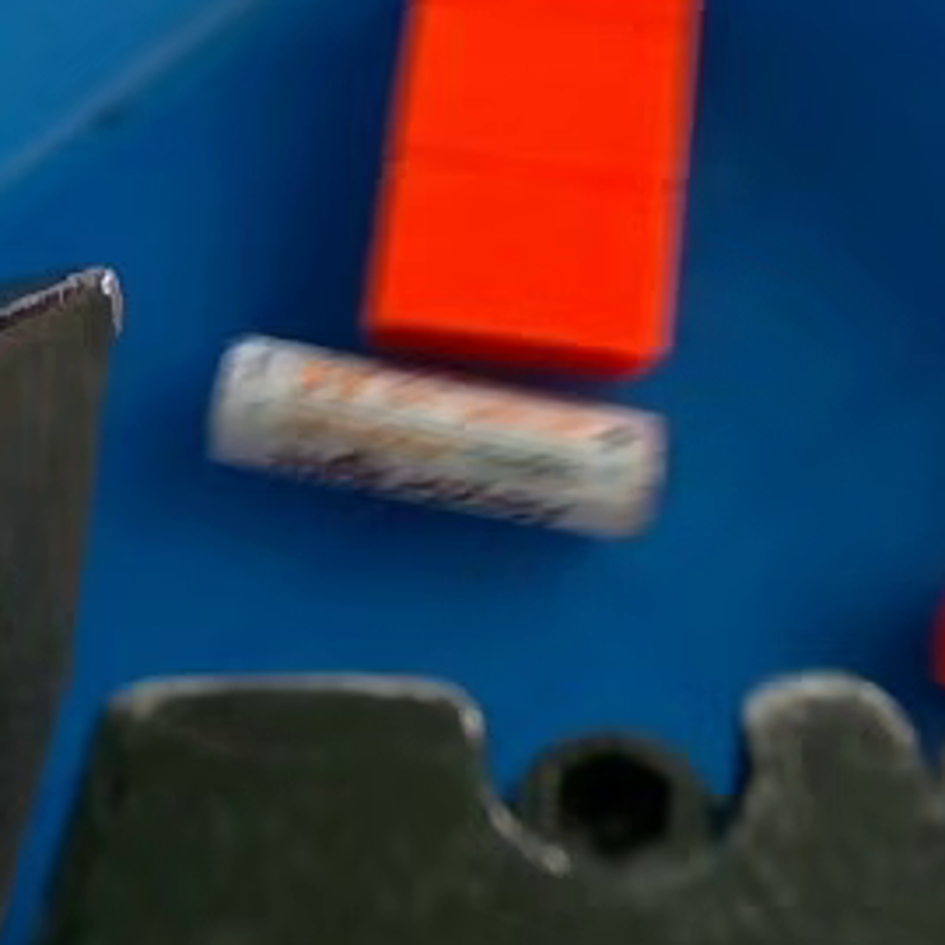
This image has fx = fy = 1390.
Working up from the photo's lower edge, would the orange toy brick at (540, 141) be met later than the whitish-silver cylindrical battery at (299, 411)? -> Yes.
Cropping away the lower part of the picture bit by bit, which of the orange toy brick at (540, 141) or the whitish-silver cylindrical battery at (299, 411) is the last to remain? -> The orange toy brick.
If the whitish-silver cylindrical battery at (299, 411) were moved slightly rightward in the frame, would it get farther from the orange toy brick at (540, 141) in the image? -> No.
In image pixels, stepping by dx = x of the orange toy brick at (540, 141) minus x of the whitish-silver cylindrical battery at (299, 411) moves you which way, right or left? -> Right.
